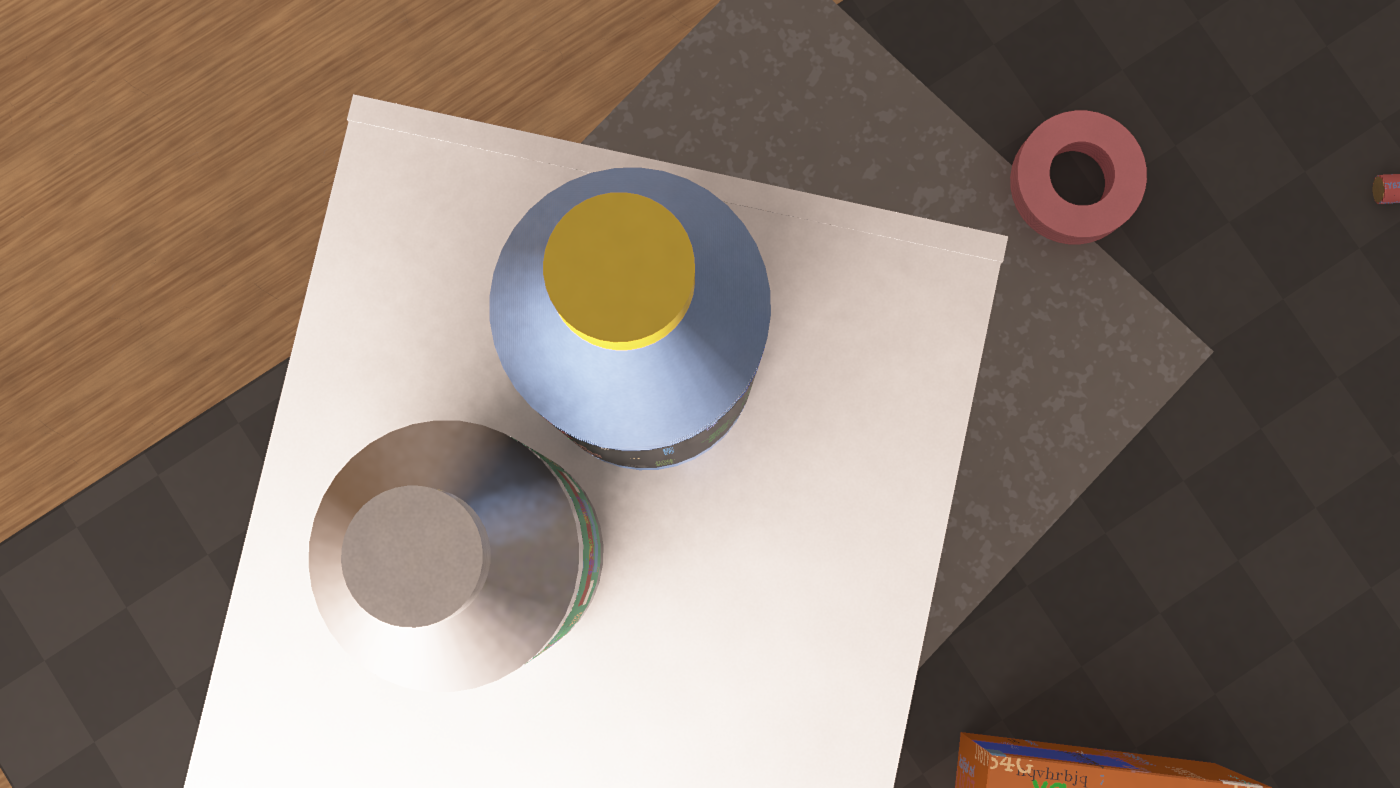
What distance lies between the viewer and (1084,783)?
684 mm

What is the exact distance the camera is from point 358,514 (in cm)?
33.5

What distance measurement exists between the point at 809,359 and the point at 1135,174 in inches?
14.06

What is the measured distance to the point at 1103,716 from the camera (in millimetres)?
764

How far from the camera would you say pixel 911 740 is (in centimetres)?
76.3

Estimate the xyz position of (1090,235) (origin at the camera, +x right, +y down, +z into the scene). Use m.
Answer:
(0.190, -0.077, 0.767)

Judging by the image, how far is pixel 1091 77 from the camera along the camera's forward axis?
79.4cm

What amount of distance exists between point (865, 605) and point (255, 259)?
121.7cm

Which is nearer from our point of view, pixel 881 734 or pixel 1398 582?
pixel 881 734

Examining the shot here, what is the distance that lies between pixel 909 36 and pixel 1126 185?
13.2cm

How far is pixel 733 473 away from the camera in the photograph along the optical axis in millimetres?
473

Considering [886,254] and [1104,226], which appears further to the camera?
[1104,226]

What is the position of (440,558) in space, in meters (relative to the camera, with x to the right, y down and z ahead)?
(-0.055, 0.035, 0.334)

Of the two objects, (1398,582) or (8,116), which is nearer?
(1398,582)

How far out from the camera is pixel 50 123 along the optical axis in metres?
1.579

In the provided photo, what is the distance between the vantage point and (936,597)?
2.523 ft

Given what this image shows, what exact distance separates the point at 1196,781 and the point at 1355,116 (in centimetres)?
34.5
